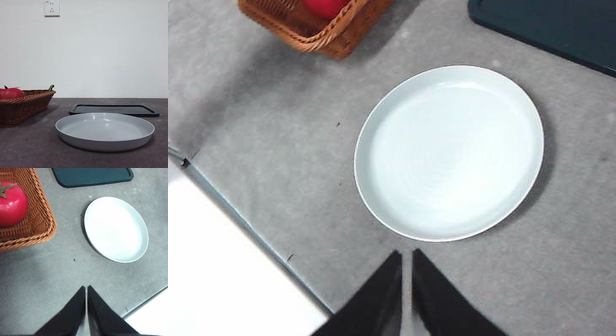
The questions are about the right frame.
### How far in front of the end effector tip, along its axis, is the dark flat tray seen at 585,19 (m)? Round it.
0.31 meters forward.

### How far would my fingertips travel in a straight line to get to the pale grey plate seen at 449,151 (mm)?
Something like 265 millimeters.

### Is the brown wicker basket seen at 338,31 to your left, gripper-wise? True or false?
True

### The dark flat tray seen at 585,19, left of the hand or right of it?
Right, as far as I can tell.

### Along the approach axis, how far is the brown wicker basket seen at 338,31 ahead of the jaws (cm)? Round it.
That'd be 34 centimeters.

